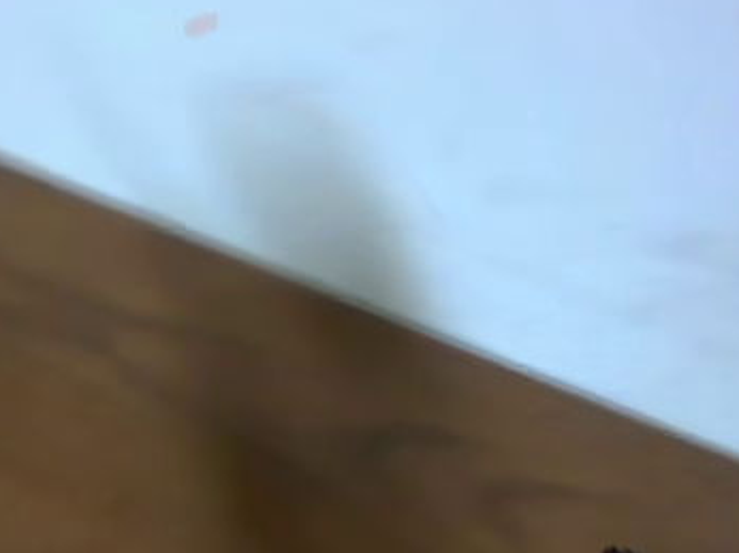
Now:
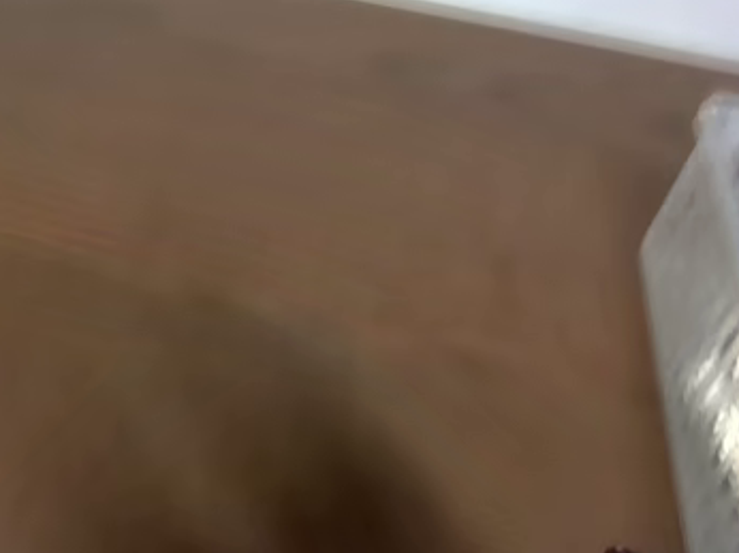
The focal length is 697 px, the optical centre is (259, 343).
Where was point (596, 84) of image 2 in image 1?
[622, 502]
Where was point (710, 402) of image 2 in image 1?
out of view
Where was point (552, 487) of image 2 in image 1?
out of view
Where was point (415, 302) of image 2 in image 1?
out of view
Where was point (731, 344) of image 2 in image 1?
out of view
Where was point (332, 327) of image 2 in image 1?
out of view
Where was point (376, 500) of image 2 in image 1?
out of view
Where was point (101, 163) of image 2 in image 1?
out of view
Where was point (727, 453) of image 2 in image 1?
out of view
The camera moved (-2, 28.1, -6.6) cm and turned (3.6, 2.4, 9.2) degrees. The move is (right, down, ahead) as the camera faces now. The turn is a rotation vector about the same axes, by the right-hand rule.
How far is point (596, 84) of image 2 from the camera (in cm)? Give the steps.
Match in image 1: (622, 502)
Lens distortion: small
With the camera's turn undone = (622, 502) rotated by (-3.6, -2.4, -9.2) degrees = (614, 487)
Shift in y = 487 - 84 = 403 px
Pixels from centre = 487 - 343 = 144 px
Depth = (focal length * move down - pixels from centre * move ahead) / shift = (697 * 28.1 - 144 * (-6.6)) / 403 = (19585.7 - (-950.4)) / 403 = 20536.1 / 403 = 51.0 cm
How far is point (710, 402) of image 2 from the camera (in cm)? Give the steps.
Match in image 1: out of view, so can't triangulate
Estimated depth ~ 28.2 cm
